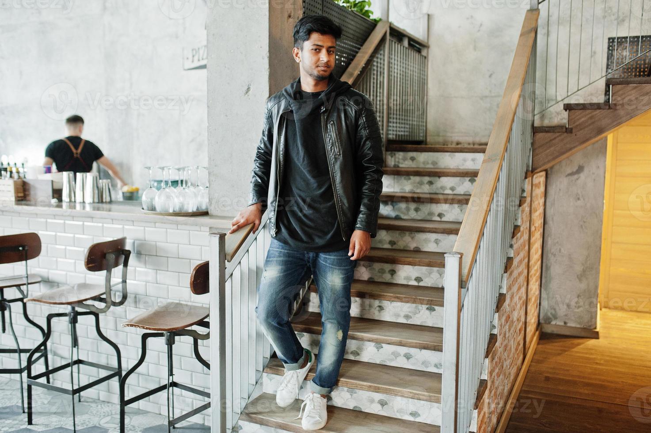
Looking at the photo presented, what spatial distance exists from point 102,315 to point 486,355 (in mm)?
2700

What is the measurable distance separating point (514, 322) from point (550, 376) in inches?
32.3

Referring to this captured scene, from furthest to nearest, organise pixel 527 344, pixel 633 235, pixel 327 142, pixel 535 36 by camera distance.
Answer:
pixel 633 235 → pixel 527 344 → pixel 535 36 → pixel 327 142

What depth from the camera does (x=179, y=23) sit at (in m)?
6.43

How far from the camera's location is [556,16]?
201 inches

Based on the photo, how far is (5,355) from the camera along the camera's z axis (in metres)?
4.35

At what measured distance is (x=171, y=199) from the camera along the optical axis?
3.41 m

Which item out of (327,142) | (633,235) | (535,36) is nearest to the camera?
(327,142)

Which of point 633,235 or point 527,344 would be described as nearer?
point 527,344

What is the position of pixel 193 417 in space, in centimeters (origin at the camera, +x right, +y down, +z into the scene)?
(-89, 135, 362)

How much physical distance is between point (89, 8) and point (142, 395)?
5584 mm

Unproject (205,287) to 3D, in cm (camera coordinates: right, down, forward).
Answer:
(-62, 37, 278)

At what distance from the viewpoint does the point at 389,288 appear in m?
3.11

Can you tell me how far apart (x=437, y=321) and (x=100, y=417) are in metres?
2.41

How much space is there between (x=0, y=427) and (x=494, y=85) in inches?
197

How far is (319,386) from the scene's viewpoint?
264 centimetres

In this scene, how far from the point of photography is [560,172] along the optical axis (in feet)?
17.6

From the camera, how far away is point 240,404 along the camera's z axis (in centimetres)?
278

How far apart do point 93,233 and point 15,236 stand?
481 millimetres

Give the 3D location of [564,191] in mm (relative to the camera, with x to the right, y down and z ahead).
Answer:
(2371, -244, 5355)

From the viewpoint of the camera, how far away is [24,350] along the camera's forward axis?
13.5 feet

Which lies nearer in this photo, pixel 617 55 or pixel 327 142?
pixel 327 142

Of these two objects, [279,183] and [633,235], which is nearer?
[279,183]
